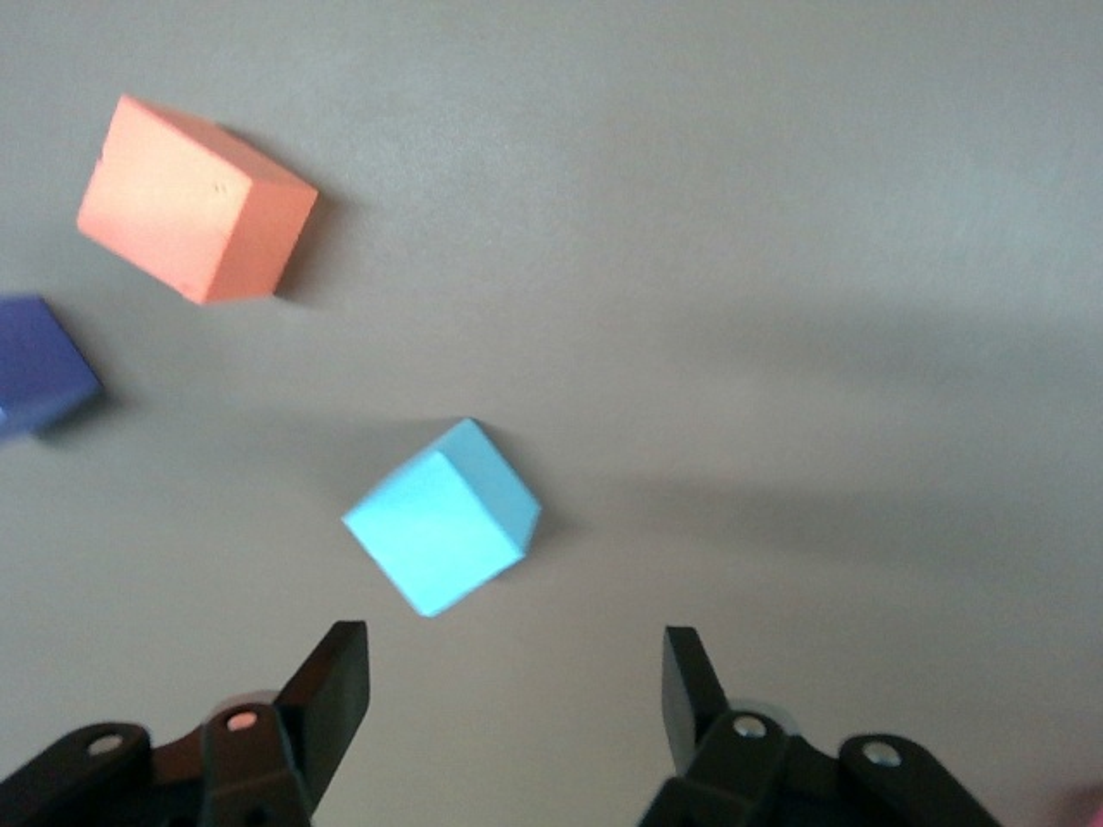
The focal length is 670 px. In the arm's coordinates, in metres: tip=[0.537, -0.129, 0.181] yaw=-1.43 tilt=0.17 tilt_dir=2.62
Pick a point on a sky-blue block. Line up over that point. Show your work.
Sky-blue block: pixel (450, 521)
Spot straight below the gripper: (574, 461)
Gap right in the image ≈ -0.051 m
Gap up in the image ≈ -0.012 m
Image right, in the arm's axes = (cos(yaw), sin(yaw)) = (cos(-1.43), sin(-1.43)) = (0.140, -0.990)
Image up, in the arm's axes = (-sin(yaw), cos(yaw)) = (0.990, 0.140)
Move = gap right * image right + gap up * image up = -0.051 * (0.140, -0.990) + (-0.012) * (0.990, 0.140) = (-0.019, 0.049) m
Goal = tip + move = (0.537, -0.129) + (-0.019, 0.049) = (0.518, -0.080) m
Distance to move = sqrt((-0.019)^2 + 0.049^2) = 0.053 m
Lined up already (within 0.02 m)? 0.053 >= 0.02, so no
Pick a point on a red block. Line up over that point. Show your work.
Red block: pixel (185, 202)
Spot straight below the gripper: (574, 461)
Gap right in the image ≈ -0.155 m
Gap up in the image ≈ 0.128 m
Image right, in the arm's axes = (cos(yaw), sin(yaw)) = (cos(-1.43), sin(-1.43)) = (0.140, -0.990)
Image up, in the arm's axes = (-sin(yaw), cos(yaw)) = (0.990, 0.140)
Move = gap right * image right + gap up * image up = -0.155 * (0.140, -0.990) + 0.128 * (0.990, 0.140) = (0.105, 0.171) m
Goal = tip + move = (0.537, -0.129) + (0.105, 0.171) = (0.642, 0.042) m
Distance to move = sqrt(0.105^2 + 0.171^2) = 0.201 m
Lined up already (within 0.02 m)? 0.201 >= 0.02, so no
